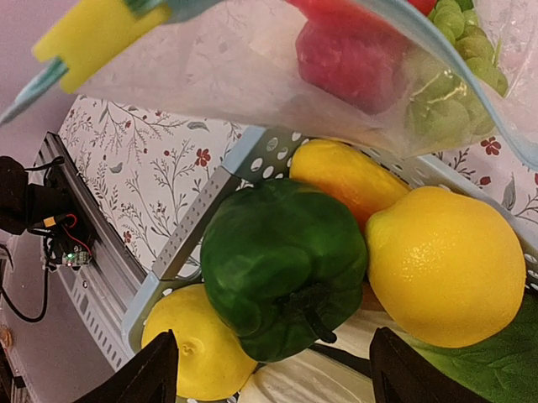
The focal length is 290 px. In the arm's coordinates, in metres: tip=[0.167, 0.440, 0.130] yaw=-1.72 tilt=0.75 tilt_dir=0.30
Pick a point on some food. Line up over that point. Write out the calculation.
Food: at (447, 273)
Going straight down, the gripper lands at: (290, 334)
Error right in the picture ≈ 0.063 m
Error up in the picture ≈ 0.023 m
Picture right, in the arm's axes = (cos(yaw), sin(yaw)) = (cos(-1.72), sin(-1.72)) = (-0.149, -0.989)
Picture up, in the arm's axes = (-sin(yaw), cos(yaw)) = (0.989, -0.149)
Move = error right * picture right + error up * picture up = 0.063 * (-0.149, -0.989) + 0.023 * (0.989, -0.149) = (0.013, -0.066) m
New position = tip + move = (0.167, 0.440) + (0.013, -0.066) = (0.180, 0.374) m
Length of the move = sqrt(0.013^2 + (-0.066)^2) = 0.067 m
Lined up already (within 0.02 m)? 0.067 >= 0.02, so no
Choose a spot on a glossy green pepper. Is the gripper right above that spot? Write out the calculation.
Glossy green pepper: at (284, 256)
Going straight down, the gripper lands at: (290, 334)
Error right in the picture ≈ 0.006 m, ignoring height (the point only appears left of the landing spot because of the viewpoint)
Error up in the picture ≈ 0.033 m
Picture right, in the arm's axes = (cos(yaw), sin(yaw)) = (cos(-1.72), sin(-1.72)) = (-0.149, -0.989)
Picture up, in the arm's axes = (-sin(yaw), cos(yaw)) = (0.989, -0.149)
Move = error right * picture right + error up * picture up = 0.006 * (-0.149, -0.989) + 0.033 * (0.989, -0.149) = (0.032, -0.011) m
New position = tip + move = (0.167, 0.440) + (0.032, -0.011) = (0.199, 0.429) m
Length of the move = sqrt(0.032^2 + (-0.011)^2) = 0.034 m
Lined up (within 0.02 m)? 0.034 >= 0.02, so no
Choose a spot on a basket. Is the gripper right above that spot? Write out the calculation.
Basket: at (261, 157)
Going straight down, the gripper lands at: (290, 334)
Error right in the picture ≈ -0.025 m
Error up in the picture ≈ 0.091 m
Picture right, in the arm's axes = (cos(yaw), sin(yaw)) = (cos(-1.72), sin(-1.72)) = (-0.149, -0.989)
Picture up, in the arm's axes = (-sin(yaw), cos(yaw)) = (0.989, -0.149)
Move = error right * picture right + error up * picture up = -0.025 * (-0.149, -0.989) + 0.091 * (0.989, -0.149) = (0.094, 0.011) m
New position = tip + move = (0.167, 0.440) + (0.094, 0.011) = (0.261, 0.451) m
Length of the move = sqrt(0.094^2 + 0.011^2) = 0.095 m
Lined up (within 0.02 m)? 0.095 >= 0.02, so no
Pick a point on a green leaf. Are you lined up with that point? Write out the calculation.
Green leaf: at (490, 363)
Going straight down, the gripper lands at: (290, 334)
Error right in the picture ≈ 0.097 m
Error up in the picture ≈ -0.030 m
Picture right, in the arm's axes = (cos(yaw), sin(yaw)) = (cos(-1.72), sin(-1.72)) = (-0.149, -0.989)
Picture up, in the arm's axes = (-sin(yaw), cos(yaw)) = (0.989, -0.149)
Move = error right * picture right + error up * picture up = 0.097 * (-0.149, -0.989) + (-0.030) * (0.989, -0.149) = (-0.044, -0.091) m
New position = tip + move = (0.167, 0.440) + (-0.044, -0.091) = (0.123, 0.349) m
Length of the move = sqrt((-0.044)^2 + (-0.091)^2) = 0.101 m
Lined up (within 0.02 m)? 0.101 >= 0.02, so no
